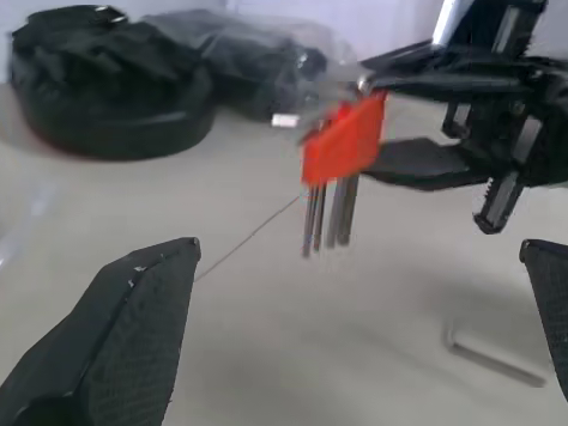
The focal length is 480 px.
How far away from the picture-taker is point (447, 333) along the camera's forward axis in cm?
32.5

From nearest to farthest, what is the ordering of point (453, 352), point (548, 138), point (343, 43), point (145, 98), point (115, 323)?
point (115, 323)
point (548, 138)
point (453, 352)
point (145, 98)
point (343, 43)

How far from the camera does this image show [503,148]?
7.95 inches

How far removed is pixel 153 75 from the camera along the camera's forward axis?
477 mm

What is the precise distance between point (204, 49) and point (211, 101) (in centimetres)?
8.0

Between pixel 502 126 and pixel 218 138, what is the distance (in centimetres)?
37.1

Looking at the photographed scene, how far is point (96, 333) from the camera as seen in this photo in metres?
0.065

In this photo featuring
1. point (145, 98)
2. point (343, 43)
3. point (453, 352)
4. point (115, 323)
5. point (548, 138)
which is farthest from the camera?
point (343, 43)

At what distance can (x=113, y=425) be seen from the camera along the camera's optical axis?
64 millimetres

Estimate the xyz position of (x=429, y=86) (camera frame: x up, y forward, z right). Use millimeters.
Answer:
(47, 172, 54)

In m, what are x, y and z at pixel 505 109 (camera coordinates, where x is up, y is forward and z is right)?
(0.045, 0.198, 0.095)

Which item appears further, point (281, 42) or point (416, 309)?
point (281, 42)

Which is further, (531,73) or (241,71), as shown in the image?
(241,71)

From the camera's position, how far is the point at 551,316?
8.7 centimetres

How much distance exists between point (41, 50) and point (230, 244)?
28.3 centimetres

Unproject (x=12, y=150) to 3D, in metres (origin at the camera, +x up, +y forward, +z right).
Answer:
(0.059, 0.465, -0.256)

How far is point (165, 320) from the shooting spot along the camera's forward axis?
0.271ft

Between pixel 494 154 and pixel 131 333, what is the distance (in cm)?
18.1

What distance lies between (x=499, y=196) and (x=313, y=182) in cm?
11.0

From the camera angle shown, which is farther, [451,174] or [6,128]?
[6,128]

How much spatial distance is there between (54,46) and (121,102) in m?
0.094

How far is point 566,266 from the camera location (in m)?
0.082

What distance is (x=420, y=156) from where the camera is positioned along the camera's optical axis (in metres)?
0.198
